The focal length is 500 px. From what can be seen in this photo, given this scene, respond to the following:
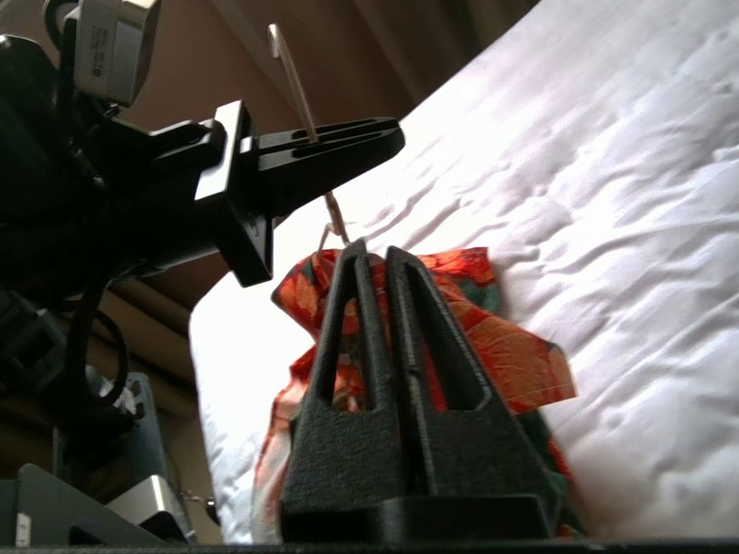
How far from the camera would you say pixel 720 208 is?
469 millimetres

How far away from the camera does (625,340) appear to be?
0.443 metres

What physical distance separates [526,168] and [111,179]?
52.0 cm

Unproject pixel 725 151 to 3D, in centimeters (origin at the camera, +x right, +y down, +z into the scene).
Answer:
(35.0, -12.4, 50.1)

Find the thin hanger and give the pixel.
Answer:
[292, 74]

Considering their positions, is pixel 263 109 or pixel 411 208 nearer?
pixel 411 208

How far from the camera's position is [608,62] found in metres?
0.653

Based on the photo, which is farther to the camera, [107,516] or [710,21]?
[710,21]

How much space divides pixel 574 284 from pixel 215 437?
0.489 meters

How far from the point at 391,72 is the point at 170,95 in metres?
0.713

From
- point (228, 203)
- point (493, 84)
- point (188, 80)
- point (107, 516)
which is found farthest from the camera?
point (188, 80)

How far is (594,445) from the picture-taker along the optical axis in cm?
40.6

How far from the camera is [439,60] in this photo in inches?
66.08

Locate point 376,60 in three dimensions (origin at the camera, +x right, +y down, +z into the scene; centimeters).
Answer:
(2.0, -70.8, 160.8)

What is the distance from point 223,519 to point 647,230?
0.571 meters

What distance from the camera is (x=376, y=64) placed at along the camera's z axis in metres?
1.618

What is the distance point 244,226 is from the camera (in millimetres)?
210

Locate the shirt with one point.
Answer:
(517, 353)

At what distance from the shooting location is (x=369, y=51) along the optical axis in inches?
62.43
